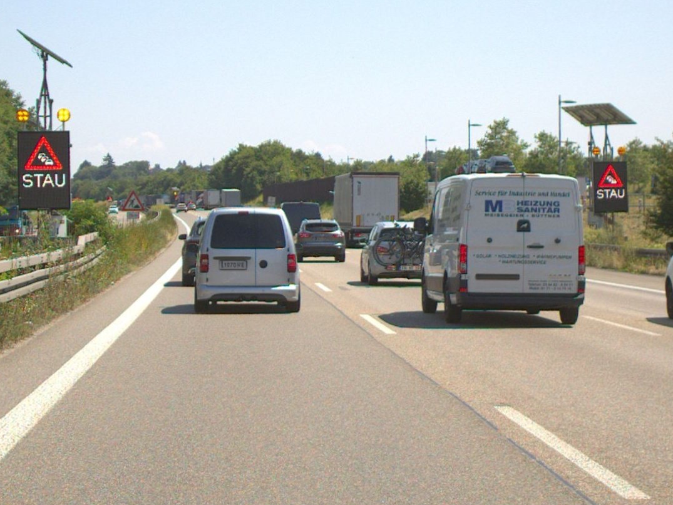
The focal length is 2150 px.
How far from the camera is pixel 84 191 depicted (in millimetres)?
56091

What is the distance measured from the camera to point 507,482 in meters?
12.6

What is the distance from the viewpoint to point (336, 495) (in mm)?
12000

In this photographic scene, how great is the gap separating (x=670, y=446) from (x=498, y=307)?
56.9 feet

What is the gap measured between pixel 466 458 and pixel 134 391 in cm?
556

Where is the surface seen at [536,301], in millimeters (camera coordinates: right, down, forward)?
(2872, 688, 30900)

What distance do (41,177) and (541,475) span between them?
44065 mm

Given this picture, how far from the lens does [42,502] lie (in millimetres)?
11569

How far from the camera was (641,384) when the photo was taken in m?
20.2

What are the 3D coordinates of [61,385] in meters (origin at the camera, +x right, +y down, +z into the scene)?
(-2.51, 1.20, 19.47)

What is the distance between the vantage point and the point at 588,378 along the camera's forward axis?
21.2m

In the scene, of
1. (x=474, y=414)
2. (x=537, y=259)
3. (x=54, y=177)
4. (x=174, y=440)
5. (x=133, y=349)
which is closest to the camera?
(x=174, y=440)

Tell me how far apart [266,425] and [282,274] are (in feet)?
61.5

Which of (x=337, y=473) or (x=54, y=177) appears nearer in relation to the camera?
(x=337, y=473)

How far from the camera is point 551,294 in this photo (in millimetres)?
30998

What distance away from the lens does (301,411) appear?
17.3m

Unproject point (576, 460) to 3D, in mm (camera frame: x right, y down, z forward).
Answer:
(1547, 1325, 13862)

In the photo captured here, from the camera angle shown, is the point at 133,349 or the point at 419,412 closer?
the point at 419,412

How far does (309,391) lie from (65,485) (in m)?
6.77

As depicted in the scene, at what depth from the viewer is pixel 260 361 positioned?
23.2m

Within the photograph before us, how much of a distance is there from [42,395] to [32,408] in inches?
55.6

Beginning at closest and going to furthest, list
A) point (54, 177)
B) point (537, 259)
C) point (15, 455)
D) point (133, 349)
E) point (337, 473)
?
point (337, 473) → point (15, 455) → point (133, 349) → point (537, 259) → point (54, 177)

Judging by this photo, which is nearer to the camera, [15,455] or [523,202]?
[15,455]
